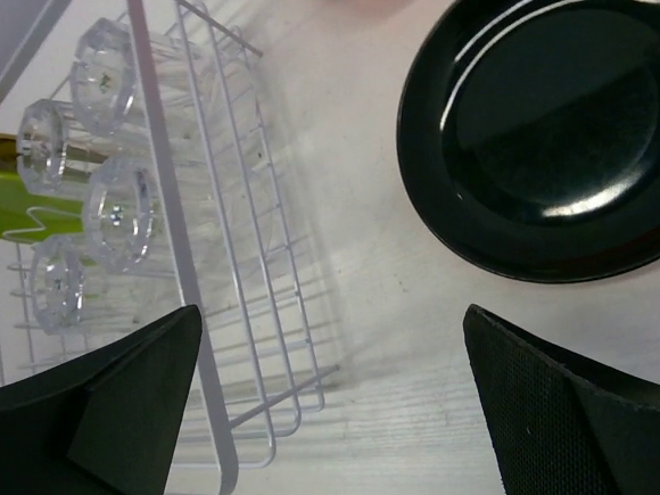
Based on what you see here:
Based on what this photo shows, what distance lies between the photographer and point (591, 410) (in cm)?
7.6

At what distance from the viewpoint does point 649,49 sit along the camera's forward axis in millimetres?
184

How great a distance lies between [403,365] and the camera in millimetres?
265

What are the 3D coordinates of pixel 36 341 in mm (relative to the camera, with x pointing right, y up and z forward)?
(-391, -126, 594)

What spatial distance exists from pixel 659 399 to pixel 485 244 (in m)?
0.147

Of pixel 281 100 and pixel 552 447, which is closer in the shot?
pixel 552 447

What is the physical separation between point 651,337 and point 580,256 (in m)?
0.047

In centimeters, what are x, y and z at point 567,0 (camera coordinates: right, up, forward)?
(10.9, 11.4, 20.2)

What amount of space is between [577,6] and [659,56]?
1.68 inches

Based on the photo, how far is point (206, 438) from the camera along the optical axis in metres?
0.375

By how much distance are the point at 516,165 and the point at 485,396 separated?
0.425ft

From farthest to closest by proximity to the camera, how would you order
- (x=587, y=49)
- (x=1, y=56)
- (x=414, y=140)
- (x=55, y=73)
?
(x=1, y=56) > (x=55, y=73) > (x=414, y=140) > (x=587, y=49)

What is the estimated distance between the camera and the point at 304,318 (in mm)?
308

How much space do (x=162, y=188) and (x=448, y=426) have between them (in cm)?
19.6

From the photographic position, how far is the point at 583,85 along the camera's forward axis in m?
0.200

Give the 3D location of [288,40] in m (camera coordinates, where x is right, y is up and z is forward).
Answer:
(-0.029, 0.147, 0.317)

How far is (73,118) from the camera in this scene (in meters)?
0.302

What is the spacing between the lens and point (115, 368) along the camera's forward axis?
9.1 centimetres

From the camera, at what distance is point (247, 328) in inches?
9.45

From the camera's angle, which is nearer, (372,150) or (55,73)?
(372,150)

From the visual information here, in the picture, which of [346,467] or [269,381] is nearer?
[346,467]

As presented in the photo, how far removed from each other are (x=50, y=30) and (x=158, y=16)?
9.95 inches

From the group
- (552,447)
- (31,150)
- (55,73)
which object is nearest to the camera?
(552,447)
